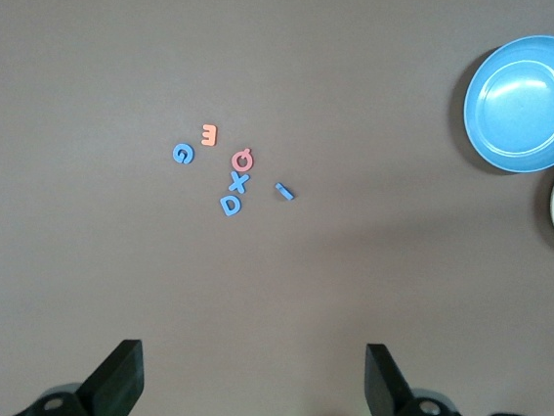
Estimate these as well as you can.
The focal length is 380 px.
Query: What's the depth of the spot at (x=232, y=205) in this frame?
Result: Around 62.9 centimetres
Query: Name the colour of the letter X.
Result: The letter X is blue.
Query: Less than 29 centimetres from the camera: is that where the point at (x=539, y=82) is?
Result: Nope
Query: Is the point at (x=9, y=122) more than 80 centimetres from where the picture was taken?
Result: Nope
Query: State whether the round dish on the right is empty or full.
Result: Empty
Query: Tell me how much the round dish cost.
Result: I can't tell the dish's price from the photo.
